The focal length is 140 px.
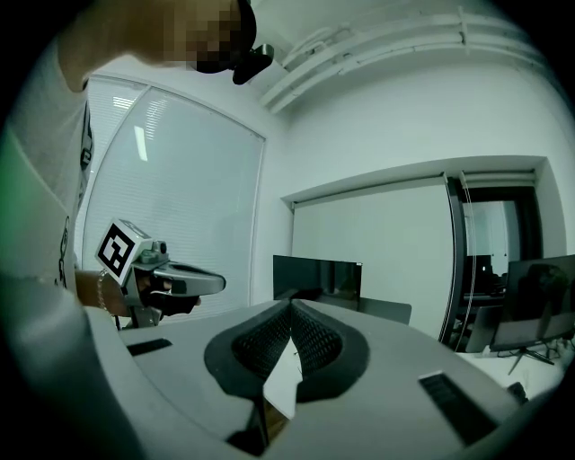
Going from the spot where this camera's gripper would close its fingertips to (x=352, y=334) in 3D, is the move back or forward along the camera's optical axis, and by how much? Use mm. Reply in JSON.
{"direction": "back", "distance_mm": 51}

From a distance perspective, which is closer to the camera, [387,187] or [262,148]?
[387,187]

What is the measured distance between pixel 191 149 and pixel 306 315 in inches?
50.32

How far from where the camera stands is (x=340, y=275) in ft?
2.320

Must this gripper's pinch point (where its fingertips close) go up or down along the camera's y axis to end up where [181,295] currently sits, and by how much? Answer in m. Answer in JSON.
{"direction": "down", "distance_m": 0.033}

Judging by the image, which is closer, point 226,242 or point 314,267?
point 314,267

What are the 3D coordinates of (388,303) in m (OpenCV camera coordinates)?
(0.537, 0.387, 0.591)

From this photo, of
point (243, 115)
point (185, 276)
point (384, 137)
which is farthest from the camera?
point (243, 115)

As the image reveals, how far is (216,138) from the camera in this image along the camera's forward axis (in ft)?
3.147

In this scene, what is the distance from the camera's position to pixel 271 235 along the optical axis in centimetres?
132.4

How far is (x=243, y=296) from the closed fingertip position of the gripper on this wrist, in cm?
119.4

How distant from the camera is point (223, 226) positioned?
102.5 centimetres

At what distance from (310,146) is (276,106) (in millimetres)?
728

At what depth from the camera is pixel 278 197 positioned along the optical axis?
1.409m

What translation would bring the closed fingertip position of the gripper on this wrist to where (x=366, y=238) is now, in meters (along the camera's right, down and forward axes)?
(0.574, -0.003, 0.821)

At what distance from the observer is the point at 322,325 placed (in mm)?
70

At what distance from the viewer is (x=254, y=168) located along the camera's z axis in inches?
48.74

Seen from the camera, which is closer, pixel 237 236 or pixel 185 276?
pixel 185 276

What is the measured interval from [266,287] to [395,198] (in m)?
1.312

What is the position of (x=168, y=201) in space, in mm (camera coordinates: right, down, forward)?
(-825, -206, 742)

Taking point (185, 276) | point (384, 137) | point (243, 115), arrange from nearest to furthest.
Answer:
1. point (185, 276)
2. point (384, 137)
3. point (243, 115)

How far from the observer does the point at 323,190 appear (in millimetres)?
1141

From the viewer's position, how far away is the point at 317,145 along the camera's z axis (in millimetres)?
1172

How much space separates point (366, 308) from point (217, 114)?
191.0 centimetres

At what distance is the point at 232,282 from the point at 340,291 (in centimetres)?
84.1

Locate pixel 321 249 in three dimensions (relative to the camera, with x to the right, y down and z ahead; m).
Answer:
(0.284, 0.156, 1.183)

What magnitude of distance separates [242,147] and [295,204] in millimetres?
785
